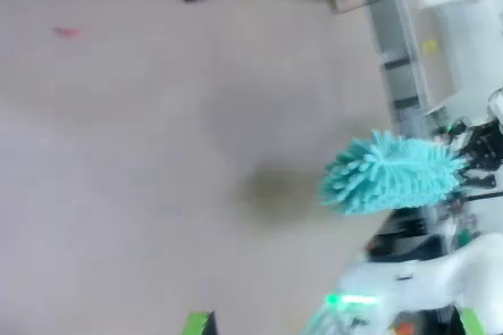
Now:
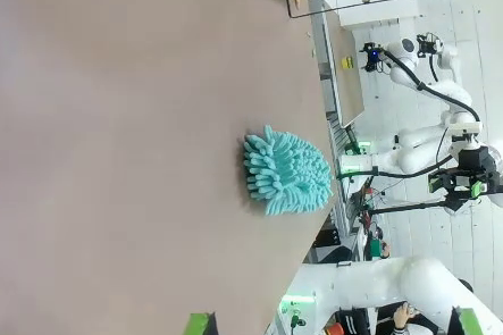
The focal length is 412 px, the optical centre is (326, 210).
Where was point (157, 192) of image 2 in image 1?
[146, 225]
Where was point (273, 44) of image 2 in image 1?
[308, 47]
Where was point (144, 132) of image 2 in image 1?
[130, 170]
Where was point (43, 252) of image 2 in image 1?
[25, 292]
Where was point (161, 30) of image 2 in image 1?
[148, 65]
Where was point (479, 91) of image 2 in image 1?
out of view
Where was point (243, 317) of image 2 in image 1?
[258, 332]
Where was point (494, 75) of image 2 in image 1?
out of view
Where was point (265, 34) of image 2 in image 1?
[296, 39]
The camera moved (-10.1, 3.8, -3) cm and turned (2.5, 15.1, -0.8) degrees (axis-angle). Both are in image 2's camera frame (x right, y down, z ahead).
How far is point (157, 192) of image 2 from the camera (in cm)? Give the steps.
Same point in image 1: (146, 225)
Lens distortion: too large to triangulate
Estimated depth ≈ 30.8 cm
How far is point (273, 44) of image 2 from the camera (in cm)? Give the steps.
Same point in image 1: (308, 47)
Lens distortion: too large to triangulate
Estimated depth ≈ 63.5 cm
